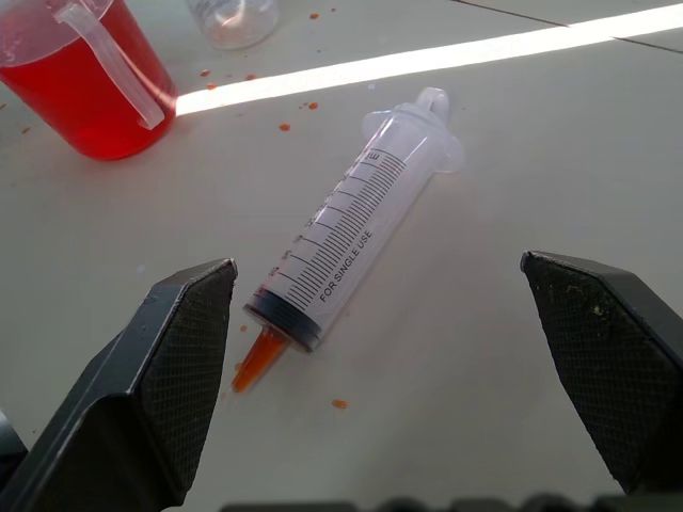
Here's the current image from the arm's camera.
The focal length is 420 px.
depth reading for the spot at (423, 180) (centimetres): 21
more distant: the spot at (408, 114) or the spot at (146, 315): spot at (408, 114)
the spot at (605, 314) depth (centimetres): 7
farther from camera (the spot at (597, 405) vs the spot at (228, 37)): spot at (228, 37)
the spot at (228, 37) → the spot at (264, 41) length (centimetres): 3
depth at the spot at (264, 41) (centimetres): 33
